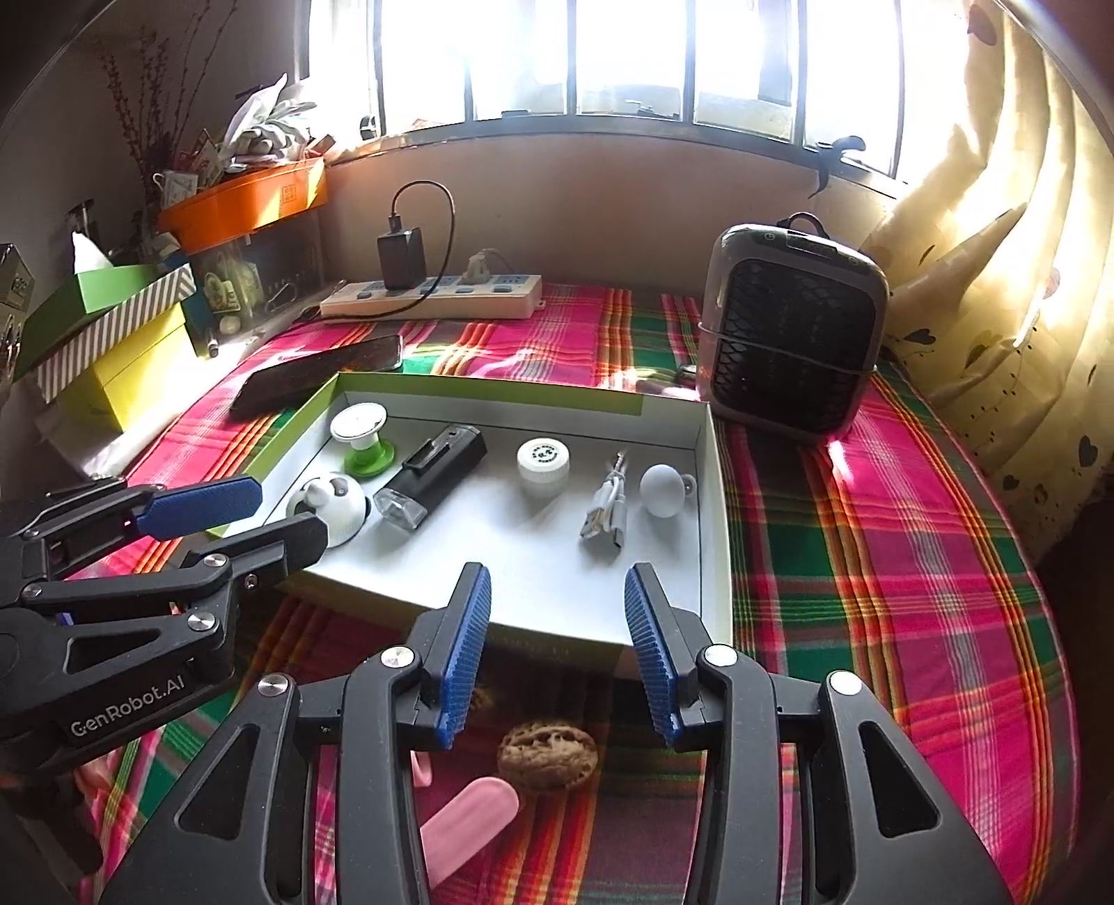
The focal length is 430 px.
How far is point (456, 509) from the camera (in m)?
0.217
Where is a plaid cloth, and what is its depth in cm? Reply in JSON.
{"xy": [876, 557], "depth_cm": 18.7}
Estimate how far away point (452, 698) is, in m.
0.073
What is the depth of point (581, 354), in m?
0.348
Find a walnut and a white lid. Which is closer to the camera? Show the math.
Walnut: at (543, 755), depth ≈ 10.9 cm
White lid: at (543, 457), depth ≈ 21.8 cm
Compare the depths: 10.9 < 21.8
Closer to the camera: walnut
